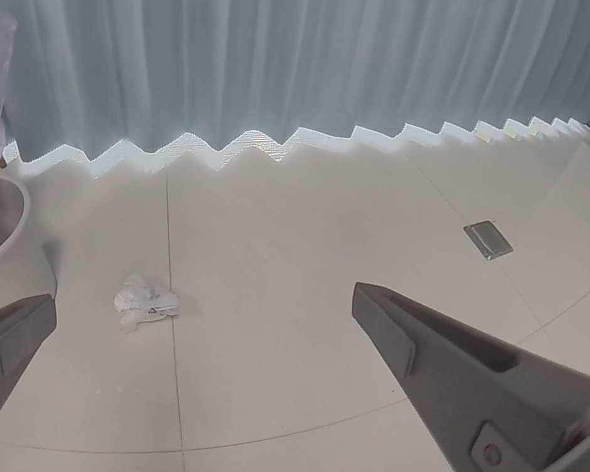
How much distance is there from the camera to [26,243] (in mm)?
408

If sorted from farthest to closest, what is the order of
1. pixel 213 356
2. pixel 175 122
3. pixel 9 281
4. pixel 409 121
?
1. pixel 409 121
2. pixel 175 122
3. pixel 213 356
4. pixel 9 281

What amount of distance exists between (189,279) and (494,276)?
0.708m

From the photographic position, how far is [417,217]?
0.881 metres

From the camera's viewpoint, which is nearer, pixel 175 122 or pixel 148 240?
pixel 148 240

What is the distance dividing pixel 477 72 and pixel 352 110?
19.47 inches

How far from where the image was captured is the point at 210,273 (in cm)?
67.6

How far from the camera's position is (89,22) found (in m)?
0.543

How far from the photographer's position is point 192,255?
0.693 m

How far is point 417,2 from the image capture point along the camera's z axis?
74.8cm

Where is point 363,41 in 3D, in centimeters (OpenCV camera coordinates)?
(21.2, -50.8, 79.4)

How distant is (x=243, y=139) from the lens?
989 mm

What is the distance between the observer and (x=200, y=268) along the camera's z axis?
679mm

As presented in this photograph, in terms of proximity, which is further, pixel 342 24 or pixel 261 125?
pixel 261 125

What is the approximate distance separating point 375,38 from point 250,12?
0.365 m

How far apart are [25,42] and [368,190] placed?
1005mm

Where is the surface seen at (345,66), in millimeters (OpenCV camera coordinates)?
(162, -463, 852)

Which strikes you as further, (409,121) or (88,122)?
(409,121)

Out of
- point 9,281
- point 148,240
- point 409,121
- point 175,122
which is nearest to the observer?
point 9,281

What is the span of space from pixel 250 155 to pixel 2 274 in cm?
72.2

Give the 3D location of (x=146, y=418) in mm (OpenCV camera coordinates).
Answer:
(-215, 306, 478)

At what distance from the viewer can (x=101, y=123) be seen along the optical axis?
0.738 metres
